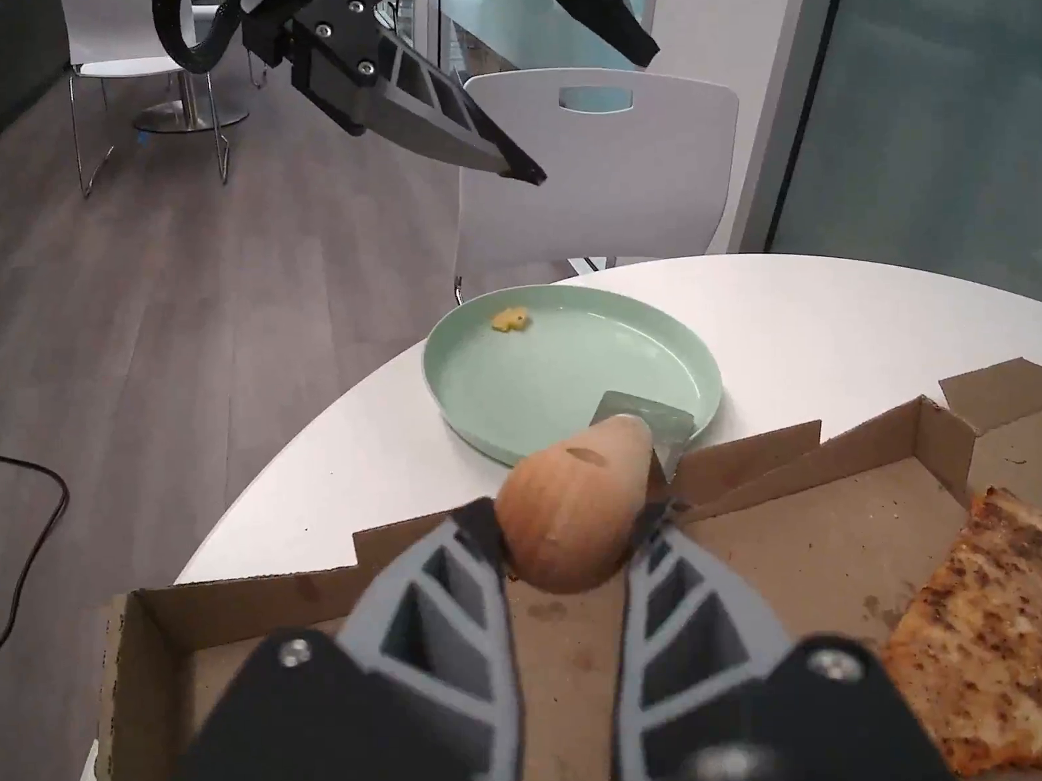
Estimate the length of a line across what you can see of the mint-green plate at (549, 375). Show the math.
Real size ≈ 18.4 cm
Edges: (426, 382), (716, 364)
Apparent size = √((716 − 426)² + (382 − 364)²) = 291 px
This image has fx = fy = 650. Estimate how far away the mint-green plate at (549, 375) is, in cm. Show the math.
Depth = focal length × real size ÷ apparent size = 650 × 18.4 ÷ 291 = 41.1 cm
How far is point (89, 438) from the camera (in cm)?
133.4
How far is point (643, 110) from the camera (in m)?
0.996
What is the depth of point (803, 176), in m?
1.171
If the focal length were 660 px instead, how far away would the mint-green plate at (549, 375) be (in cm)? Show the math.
Depth = focal length × real size ÷ apparent size = 660 × 18.4 ÷ 291 = 41.7 cm
